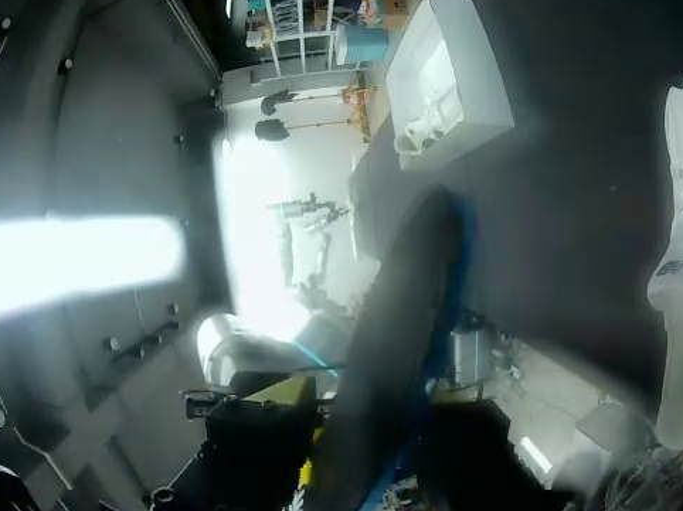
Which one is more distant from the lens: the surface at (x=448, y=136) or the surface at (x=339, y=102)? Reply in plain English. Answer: The surface at (x=339, y=102) is further.
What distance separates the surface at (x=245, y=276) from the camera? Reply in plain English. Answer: Roughly 4.58 m from the viewpoint.
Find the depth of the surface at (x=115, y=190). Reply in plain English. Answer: Somewhere near 2.59 m.
